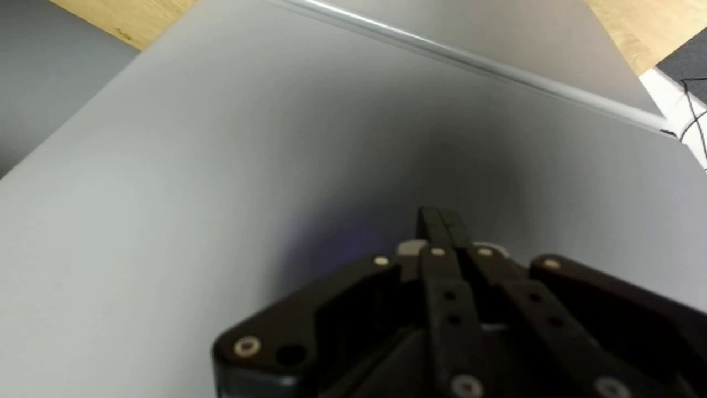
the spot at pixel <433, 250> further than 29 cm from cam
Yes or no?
no

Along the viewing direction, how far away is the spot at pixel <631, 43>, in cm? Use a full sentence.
Seen from the camera, the spot at pixel <631, 43> lies at a depth of 61.2 cm.

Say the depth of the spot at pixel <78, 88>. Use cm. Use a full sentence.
The spot at pixel <78, 88> is at a depth of 84.4 cm.

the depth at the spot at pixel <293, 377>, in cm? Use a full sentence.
The depth of the spot at pixel <293, 377> is 7.8 cm.

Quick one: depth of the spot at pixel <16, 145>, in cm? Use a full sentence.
The z-distance from the camera to the spot at pixel <16, 145> is 93.5 cm.

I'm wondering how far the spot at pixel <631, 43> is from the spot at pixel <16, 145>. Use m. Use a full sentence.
The direct distance between the spot at pixel <16, 145> and the spot at pixel <631, 43> works out to 1.245 m.

